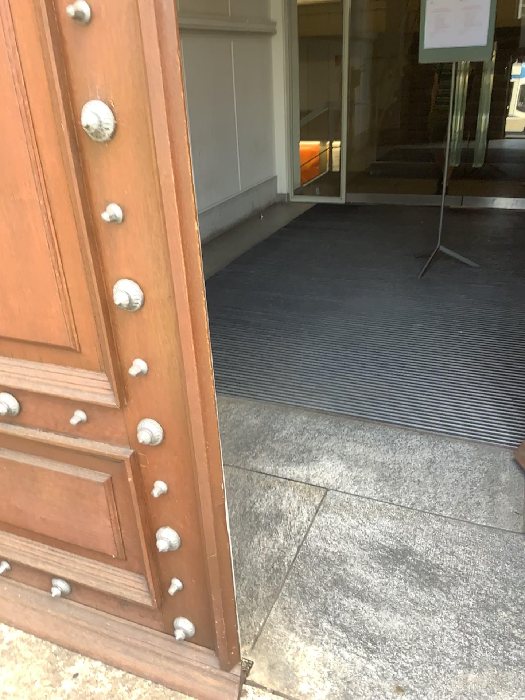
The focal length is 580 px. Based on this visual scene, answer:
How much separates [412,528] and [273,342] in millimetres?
1626

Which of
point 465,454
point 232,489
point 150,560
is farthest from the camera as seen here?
point 465,454

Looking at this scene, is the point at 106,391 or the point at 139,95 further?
the point at 106,391

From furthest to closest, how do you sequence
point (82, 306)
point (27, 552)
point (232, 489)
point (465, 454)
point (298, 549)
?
point (465, 454), point (232, 489), point (298, 549), point (27, 552), point (82, 306)

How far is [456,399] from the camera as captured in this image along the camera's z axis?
8.96 ft

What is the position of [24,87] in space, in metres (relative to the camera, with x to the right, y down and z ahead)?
(-0.41, -0.44, 1.01)

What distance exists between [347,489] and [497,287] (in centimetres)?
248

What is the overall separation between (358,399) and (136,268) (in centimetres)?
189

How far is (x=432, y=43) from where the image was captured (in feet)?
12.4

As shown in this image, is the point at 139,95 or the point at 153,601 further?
the point at 153,601

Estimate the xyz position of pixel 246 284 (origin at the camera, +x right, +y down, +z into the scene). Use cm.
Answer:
(-11, -43, 431)

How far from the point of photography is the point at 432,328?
349 centimetres

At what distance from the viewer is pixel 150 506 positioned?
4.43ft

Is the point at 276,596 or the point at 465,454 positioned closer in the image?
the point at 276,596

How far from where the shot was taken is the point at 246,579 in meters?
1.81

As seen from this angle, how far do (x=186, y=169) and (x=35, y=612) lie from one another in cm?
138

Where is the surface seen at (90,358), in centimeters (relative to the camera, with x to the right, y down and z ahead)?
(-36, 3, 123)

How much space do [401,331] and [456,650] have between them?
2.13 m

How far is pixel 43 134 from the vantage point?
1032 mm

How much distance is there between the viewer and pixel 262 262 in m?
4.72

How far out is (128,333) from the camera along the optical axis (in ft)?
3.75

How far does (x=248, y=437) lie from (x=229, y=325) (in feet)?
4.20

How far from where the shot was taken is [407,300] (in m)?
3.90
